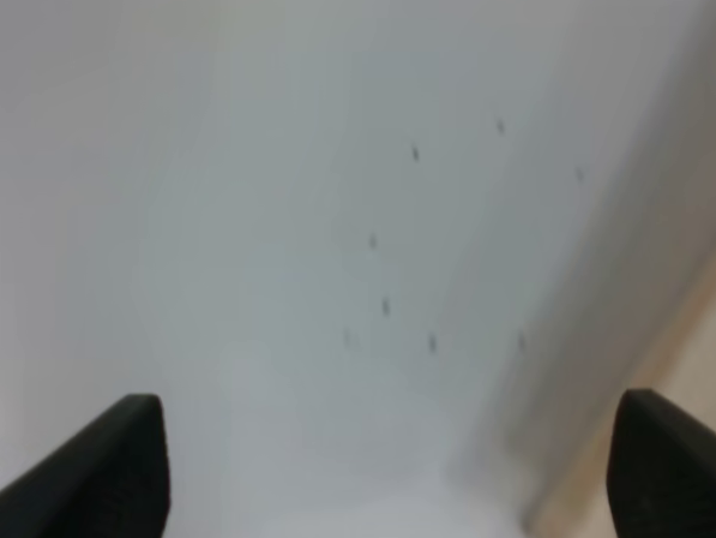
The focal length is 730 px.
Let me check the distance from the point at x=372, y=528 to the point at x=595, y=371.
(a) 11 cm
(b) 3 cm
(c) 6 cm
(d) 1 cm
Answer: (a)
Let me check the distance from the point at x=30, y=109 to the point at x=181, y=214.
(a) 6 cm
(b) 13 cm
Answer: (a)
Let me check the distance from the point at x=266, y=103 to the point at x=299, y=222.
(a) 4 cm
(b) 12 cm
(c) 7 cm
Answer: (a)
What depth would a depth sensor at the camera report for the point at x=30, y=109?
(a) 113 cm
(b) 26 cm
(c) 55 cm
(d) 235 cm
Answer: (b)
